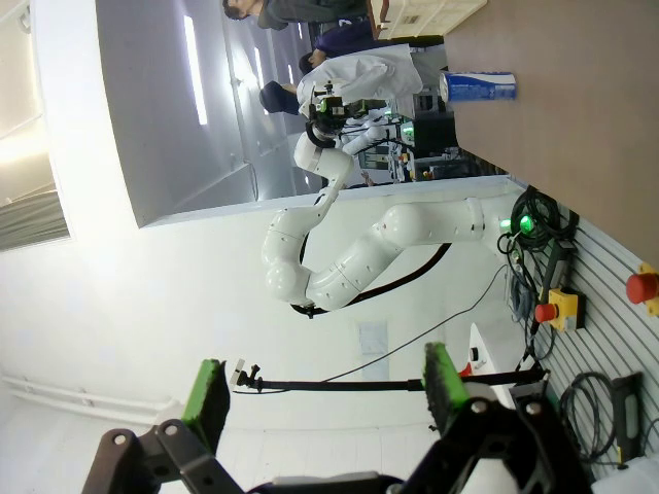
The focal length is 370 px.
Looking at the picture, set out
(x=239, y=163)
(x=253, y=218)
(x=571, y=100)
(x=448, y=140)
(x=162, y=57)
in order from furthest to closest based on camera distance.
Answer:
1. (x=239, y=163)
2. (x=448, y=140)
3. (x=162, y=57)
4. (x=253, y=218)
5. (x=571, y=100)

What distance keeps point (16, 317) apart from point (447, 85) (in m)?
3.484

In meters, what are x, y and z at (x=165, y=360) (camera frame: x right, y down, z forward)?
(-1.138, 0.740, 2.321)

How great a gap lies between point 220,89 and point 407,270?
2.508 meters

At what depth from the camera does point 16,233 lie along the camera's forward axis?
2.055 metres

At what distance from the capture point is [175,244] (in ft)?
6.576

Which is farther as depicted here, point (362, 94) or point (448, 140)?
point (448, 140)

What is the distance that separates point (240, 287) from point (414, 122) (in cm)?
179.0

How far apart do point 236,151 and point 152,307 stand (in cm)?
190.7

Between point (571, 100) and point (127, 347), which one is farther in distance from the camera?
point (127, 347)

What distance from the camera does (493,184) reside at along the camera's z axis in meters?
1.814

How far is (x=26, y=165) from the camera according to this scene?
1.881m

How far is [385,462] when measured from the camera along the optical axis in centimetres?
237.3

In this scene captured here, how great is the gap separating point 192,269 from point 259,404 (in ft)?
4.022

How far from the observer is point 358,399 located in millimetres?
2556

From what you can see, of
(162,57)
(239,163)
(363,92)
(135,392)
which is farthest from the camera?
(239,163)

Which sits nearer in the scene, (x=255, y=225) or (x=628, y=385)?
(x=628, y=385)

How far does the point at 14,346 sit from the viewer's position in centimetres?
246.6

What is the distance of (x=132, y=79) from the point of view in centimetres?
191.9

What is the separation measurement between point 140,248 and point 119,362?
1.002 m

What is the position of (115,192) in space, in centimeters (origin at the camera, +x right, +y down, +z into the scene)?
(-125.0, -35.5, 190.0)

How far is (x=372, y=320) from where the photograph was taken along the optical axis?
2162mm

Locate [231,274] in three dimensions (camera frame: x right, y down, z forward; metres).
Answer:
(-0.562, 0.117, 2.061)
